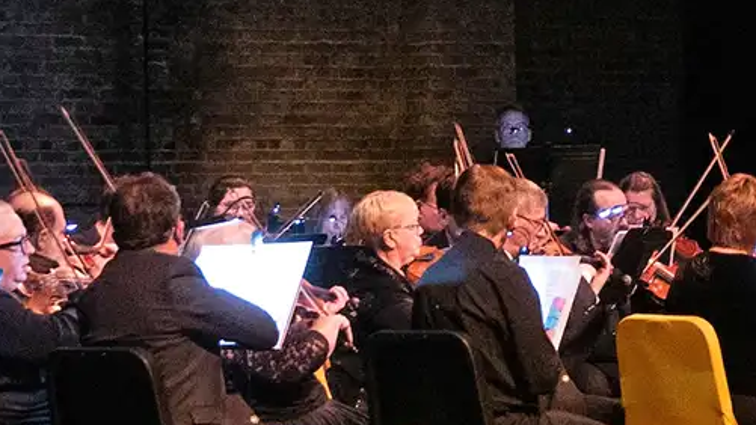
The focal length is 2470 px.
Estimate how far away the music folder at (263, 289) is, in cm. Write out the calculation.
Edge pixels: (192, 260), (308, 260)
Physical size ≈ 31.4 cm
Size in the image = 308 − 192 = 116 px
Distance = focal length × physical size / size in the image = 2470 × 31.4 / 116 = 668.6 cm
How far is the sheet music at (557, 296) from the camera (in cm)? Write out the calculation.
Edge pixels: (519, 255), (555, 348)
Physical size ≈ 30.0 cm
Size in the image = √((555 − 519)² + (348 − 255)²) = 100 px
Distance = focal length × physical size / size in the image = 2470 × 30.0 / 100 = 741.0 cm
